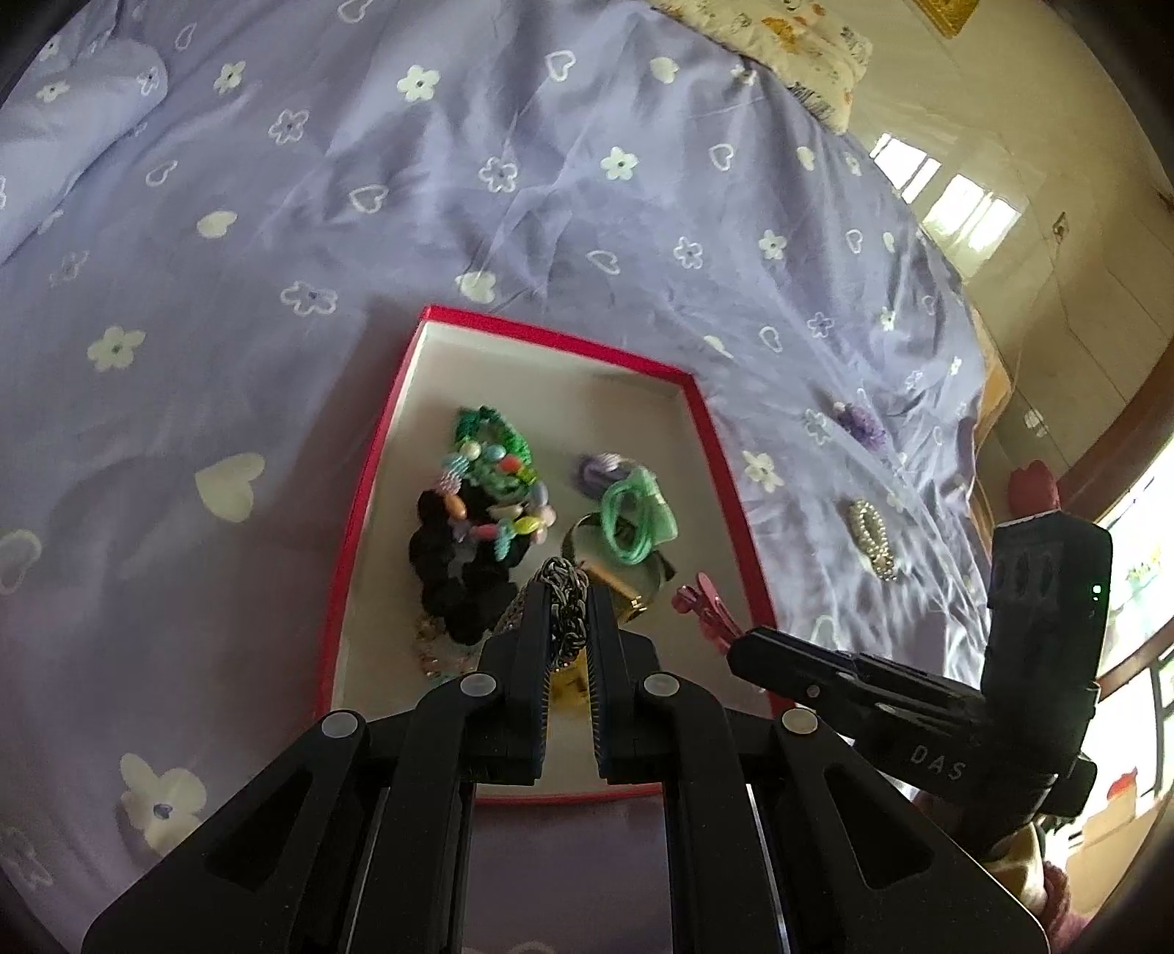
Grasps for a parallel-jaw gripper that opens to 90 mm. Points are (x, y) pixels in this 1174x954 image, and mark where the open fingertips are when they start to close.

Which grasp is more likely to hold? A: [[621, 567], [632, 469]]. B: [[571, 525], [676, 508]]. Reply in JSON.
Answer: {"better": "B", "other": "slips"}

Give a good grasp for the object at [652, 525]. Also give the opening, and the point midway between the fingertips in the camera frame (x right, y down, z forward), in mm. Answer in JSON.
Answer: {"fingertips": [[577, 477], [688, 549]], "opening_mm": 77, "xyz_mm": [39, 17, 250]}

